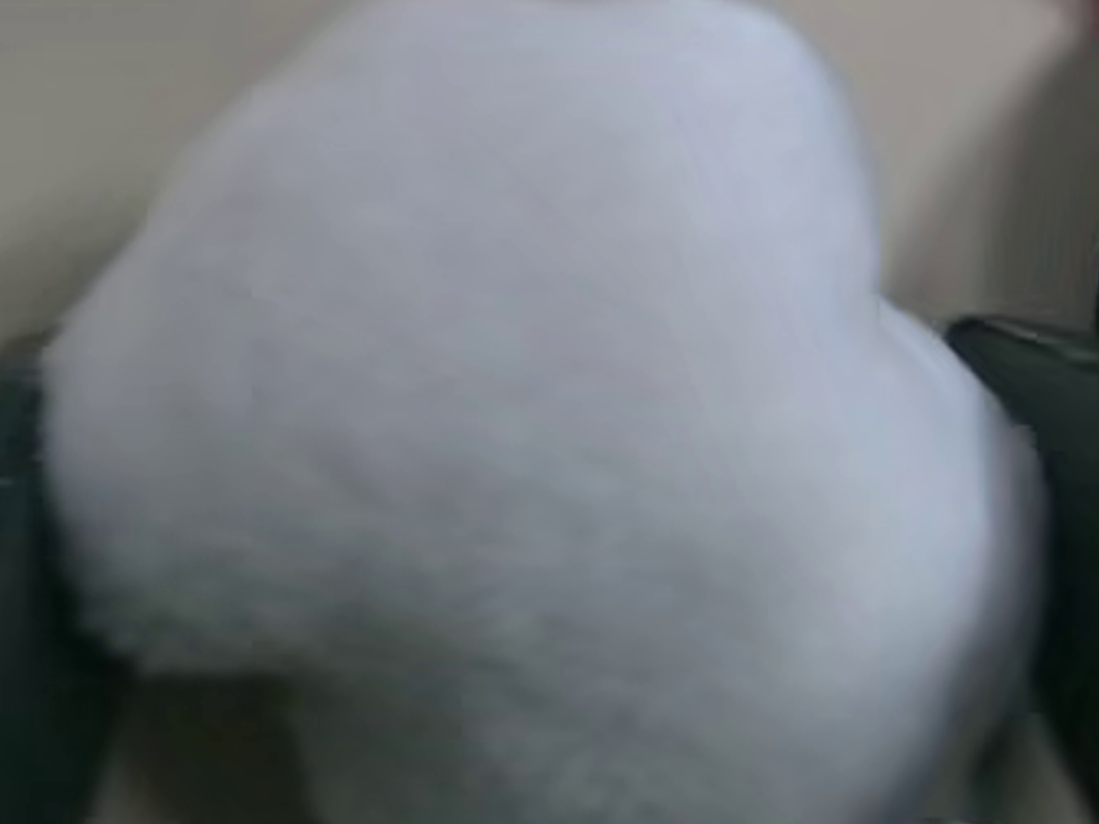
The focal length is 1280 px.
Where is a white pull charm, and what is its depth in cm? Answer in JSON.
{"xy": [524, 439], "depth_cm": 6.7}
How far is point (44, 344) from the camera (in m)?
0.082
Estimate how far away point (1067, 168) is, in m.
0.133
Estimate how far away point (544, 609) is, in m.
0.068
